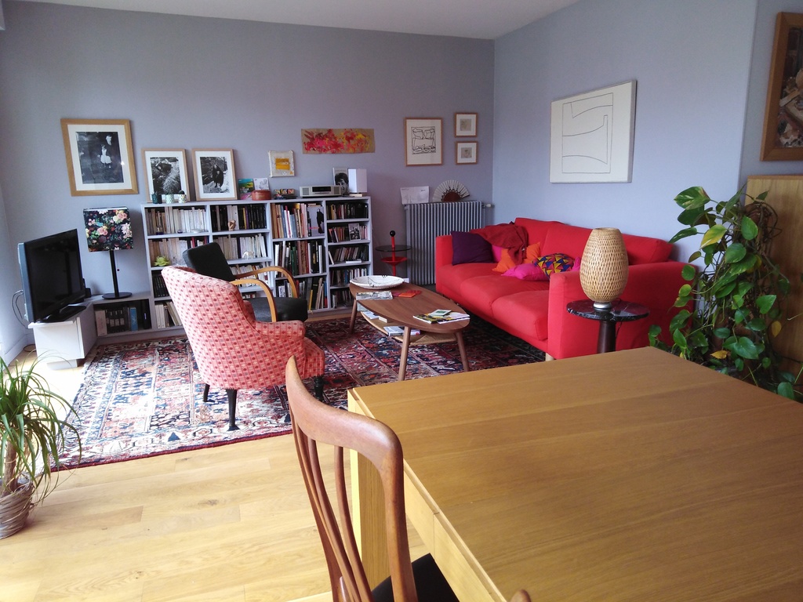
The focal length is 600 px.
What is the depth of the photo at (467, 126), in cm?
580.4
